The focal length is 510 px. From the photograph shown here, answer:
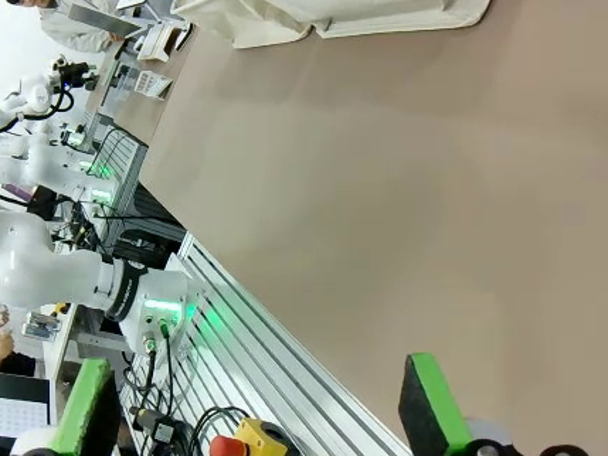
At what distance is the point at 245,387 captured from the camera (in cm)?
78.3

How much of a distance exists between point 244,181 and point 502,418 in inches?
18.62

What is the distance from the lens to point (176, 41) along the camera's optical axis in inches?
84.47

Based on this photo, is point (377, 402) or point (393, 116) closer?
point (377, 402)

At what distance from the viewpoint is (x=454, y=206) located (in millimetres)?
376

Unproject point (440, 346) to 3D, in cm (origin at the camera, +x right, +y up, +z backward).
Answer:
(9.6, -8.2, -34.6)

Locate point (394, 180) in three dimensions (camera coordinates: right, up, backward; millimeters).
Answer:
(79, 41, -439)

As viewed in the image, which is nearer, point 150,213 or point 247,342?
point 247,342

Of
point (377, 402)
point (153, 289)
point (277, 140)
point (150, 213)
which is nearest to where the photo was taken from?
point (377, 402)

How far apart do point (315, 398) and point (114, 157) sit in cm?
208.3

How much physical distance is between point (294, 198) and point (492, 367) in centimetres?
31.1

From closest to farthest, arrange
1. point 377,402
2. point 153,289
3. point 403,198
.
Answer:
point 377,402, point 403,198, point 153,289

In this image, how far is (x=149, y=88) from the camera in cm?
222.1

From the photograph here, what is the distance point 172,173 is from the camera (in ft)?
3.094

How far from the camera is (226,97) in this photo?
0.840m

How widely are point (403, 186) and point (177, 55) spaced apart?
6.143 feet

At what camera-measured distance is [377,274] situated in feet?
1.380

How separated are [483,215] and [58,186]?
6.484ft

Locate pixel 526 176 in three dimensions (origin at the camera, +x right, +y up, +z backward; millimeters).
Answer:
(153, 36, -330)

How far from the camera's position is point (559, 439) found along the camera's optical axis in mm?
252

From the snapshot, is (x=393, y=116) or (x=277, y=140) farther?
(x=277, y=140)

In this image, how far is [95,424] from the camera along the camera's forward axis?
4.31 inches

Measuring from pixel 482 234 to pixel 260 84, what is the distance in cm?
48.7
